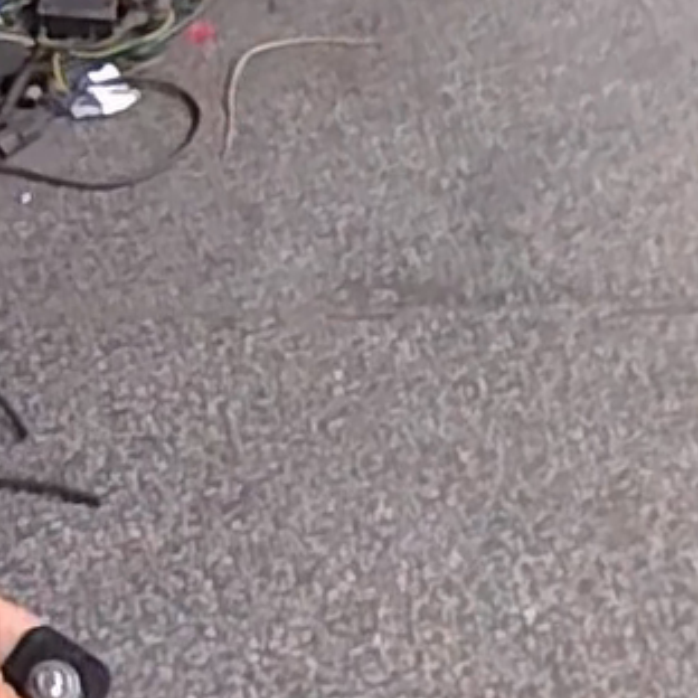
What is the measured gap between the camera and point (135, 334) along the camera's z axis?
0.960m

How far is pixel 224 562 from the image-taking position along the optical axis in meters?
0.870

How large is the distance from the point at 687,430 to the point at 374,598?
0.243 meters

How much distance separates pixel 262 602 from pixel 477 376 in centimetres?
22.0

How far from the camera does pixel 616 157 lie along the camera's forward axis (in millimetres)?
1067

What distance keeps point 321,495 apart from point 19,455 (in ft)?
0.670

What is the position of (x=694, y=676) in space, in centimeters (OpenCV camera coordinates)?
(20.1, 19.0, 84.8)

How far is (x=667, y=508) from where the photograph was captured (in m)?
0.906

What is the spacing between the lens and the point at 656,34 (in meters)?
1.152

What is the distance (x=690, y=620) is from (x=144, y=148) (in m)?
0.524

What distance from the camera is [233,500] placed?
89.3cm

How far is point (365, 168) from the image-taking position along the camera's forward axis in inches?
41.28

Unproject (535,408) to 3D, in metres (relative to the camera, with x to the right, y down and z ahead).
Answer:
(0.124, 0.038, 0.940)

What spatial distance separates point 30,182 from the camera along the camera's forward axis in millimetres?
1041

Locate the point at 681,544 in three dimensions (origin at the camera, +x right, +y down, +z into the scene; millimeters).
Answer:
(206, 120, 894)

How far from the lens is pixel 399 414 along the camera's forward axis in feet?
3.059

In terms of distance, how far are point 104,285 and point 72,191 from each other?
0.322 feet
